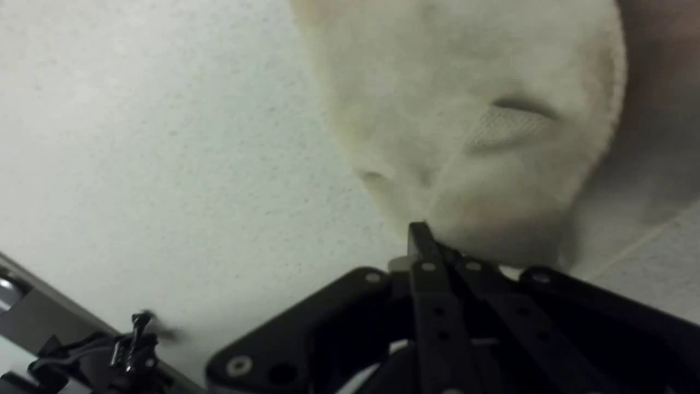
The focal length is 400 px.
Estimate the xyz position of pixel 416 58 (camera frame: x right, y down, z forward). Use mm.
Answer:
(28, -60, 171)

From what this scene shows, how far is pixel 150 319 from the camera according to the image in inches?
17.62

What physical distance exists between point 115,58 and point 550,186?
0.762ft

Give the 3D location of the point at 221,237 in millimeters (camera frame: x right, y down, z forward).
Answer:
(-99, 30, 306)

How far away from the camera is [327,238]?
0.27m

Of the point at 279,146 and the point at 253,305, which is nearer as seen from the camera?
the point at 279,146

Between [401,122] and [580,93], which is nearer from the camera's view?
[580,93]

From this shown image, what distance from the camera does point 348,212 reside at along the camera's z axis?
0.819 feet

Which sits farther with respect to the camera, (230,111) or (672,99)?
(230,111)

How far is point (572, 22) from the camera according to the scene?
14.6 cm

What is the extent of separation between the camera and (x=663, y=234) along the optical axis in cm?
19.3

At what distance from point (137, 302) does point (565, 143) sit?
44.2 cm

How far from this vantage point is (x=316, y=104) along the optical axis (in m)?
0.20

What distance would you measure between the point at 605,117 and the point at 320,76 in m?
0.12

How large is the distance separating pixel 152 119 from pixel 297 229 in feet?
0.37

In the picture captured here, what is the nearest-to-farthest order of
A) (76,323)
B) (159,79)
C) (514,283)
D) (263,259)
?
(514,283) < (159,79) < (263,259) < (76,323)

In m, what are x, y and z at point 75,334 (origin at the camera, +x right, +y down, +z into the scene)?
(-0.374, 0.185, 0.544)

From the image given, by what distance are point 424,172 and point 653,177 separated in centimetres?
9.9

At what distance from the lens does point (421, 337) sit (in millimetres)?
89

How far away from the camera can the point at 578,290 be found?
113 mm

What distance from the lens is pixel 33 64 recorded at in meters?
0.24

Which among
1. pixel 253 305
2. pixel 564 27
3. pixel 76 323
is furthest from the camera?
pixel 76 323

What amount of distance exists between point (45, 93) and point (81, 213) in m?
0.12
